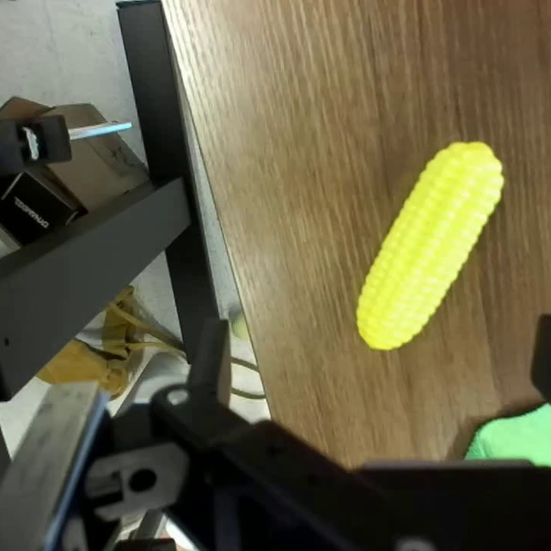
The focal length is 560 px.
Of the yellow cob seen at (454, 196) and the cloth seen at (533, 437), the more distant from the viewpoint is the cloth.
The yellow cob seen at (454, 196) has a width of 33 mm.
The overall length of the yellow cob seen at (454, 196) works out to 94 mm.
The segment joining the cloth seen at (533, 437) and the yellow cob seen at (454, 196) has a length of 131 mm.
